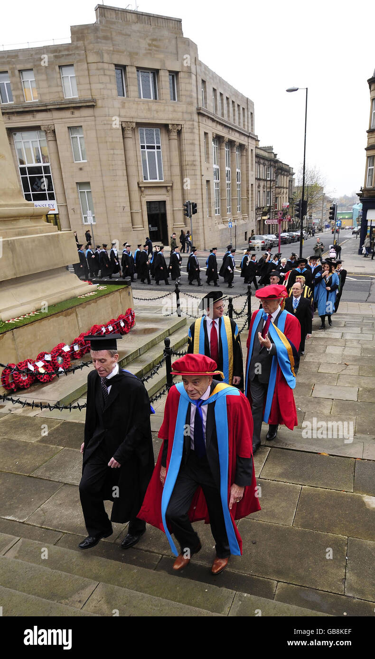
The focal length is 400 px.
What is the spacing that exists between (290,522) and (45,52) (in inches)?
1486

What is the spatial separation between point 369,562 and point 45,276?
7816 millimetres

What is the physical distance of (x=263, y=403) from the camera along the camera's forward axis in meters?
5.23

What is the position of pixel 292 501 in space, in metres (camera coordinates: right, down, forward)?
(1.09, 1.79, 4.13)

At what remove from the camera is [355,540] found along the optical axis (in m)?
3.55

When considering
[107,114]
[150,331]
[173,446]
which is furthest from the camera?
[107,114]

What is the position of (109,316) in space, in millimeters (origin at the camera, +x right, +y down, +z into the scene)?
(-1860, -300, 9477)

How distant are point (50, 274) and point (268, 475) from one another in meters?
6.57

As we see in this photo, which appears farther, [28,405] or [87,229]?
[87,229]

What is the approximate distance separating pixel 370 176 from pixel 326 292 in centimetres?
2849

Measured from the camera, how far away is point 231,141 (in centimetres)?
4684

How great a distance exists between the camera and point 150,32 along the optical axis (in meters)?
31.9

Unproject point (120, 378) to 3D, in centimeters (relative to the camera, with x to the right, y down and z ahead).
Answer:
(-58, 42, 344)

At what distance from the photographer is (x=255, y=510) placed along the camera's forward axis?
3.37 metres

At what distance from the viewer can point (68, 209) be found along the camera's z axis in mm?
33938

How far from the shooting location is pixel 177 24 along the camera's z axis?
110 feet

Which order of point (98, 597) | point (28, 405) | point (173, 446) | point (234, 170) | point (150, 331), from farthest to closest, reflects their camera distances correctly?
point (234, 170), point (150, 331), point (28, 405), point (173, 446), point (98, 597)

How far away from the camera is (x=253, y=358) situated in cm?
520

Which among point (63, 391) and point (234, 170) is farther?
point (234, 170)

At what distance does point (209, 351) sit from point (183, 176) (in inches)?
1315

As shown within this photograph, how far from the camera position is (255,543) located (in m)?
3.60

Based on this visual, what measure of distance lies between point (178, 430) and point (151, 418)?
125 inches

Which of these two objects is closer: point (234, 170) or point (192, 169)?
point (192, 169)
